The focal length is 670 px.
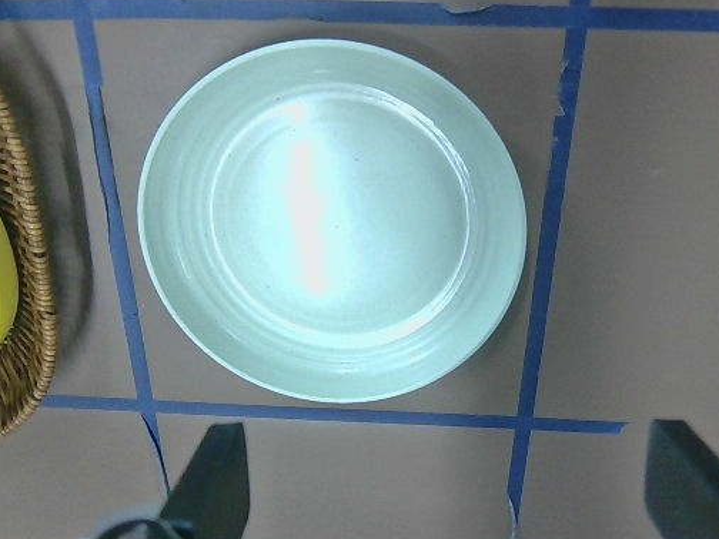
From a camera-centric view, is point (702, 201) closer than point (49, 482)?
Yes

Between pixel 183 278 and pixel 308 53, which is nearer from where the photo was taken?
pixel 308 53

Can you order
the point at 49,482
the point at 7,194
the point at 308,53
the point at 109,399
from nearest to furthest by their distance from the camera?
the point at 308,53, the point at 7,194, the point at 109,399, the point at 49,482

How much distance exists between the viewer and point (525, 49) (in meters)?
0.315

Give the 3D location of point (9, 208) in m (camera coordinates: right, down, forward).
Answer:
(-0.183, -0.032, 0.359)

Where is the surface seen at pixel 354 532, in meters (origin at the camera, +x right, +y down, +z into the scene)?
(-0.003, 0.182, 0.461)

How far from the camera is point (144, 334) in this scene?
0.406m

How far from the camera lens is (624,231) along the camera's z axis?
34.9 centimetres

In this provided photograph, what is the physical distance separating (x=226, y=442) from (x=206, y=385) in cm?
29.7

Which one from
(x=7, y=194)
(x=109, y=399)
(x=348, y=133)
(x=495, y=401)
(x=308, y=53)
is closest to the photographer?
(x=308, y=53)

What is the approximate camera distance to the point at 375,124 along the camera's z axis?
331mm

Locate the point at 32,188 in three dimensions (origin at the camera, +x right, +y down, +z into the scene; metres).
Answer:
(-0.159, -0.039, 0.333)

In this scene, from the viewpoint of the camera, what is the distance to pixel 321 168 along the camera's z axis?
0.345 metres

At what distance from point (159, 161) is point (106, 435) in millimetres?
206

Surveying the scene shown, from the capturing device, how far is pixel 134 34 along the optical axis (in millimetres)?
332

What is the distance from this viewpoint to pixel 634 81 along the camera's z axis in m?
0.316

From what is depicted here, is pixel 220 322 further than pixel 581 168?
Yes

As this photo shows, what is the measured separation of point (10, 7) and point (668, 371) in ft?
1.312

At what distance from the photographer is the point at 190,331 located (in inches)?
14.55

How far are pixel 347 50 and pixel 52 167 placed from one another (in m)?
0.176

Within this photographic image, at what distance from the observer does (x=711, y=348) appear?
37.3 centimetres

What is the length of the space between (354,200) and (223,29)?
0.342 ft

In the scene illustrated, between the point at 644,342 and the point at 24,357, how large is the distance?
0.358 meters
